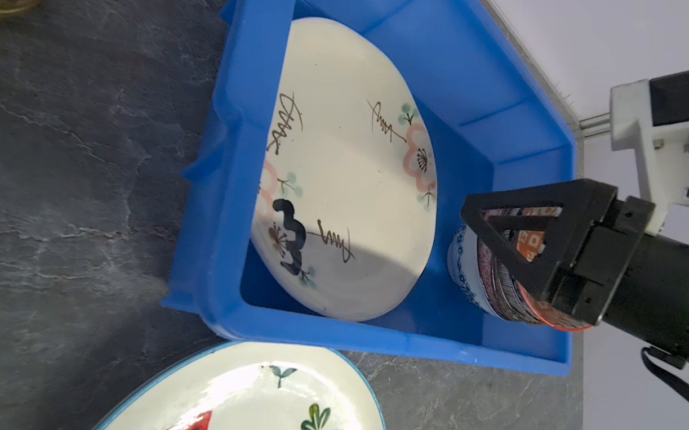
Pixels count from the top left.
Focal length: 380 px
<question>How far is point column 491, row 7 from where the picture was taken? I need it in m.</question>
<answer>0.529 m.</answer>
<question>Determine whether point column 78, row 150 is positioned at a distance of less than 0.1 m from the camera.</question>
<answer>no</answer>
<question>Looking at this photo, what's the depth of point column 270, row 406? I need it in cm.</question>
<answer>Its depth is about 21.8 cm.</answer>
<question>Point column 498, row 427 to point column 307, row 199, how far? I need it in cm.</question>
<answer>About 36.3 cm apart.</answer>
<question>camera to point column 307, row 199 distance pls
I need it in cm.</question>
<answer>Estimated at 26.8 cm.</answer>
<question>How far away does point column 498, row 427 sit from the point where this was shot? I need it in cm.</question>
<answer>Around 42.3 cm.</answer>
